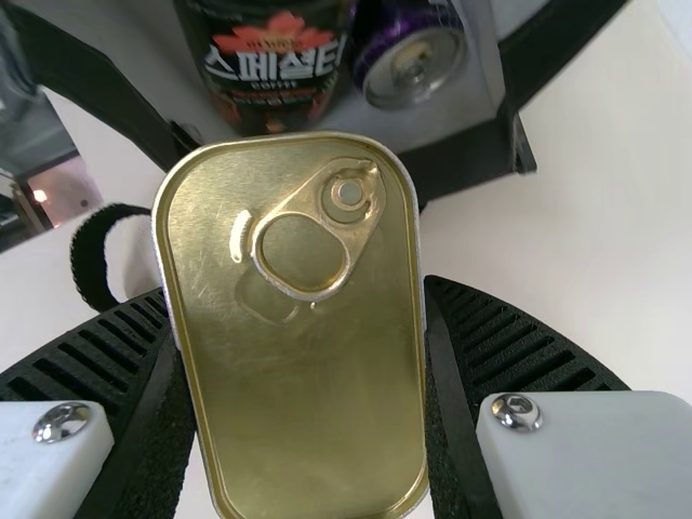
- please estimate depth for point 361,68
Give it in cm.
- 19.8 cm
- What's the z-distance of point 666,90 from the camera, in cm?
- 28.7 cm
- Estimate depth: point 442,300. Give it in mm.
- 102 mm
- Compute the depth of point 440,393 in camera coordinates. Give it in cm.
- 7.5 cm
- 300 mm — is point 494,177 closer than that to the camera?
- yep
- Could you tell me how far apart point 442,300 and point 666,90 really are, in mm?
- 296 mm
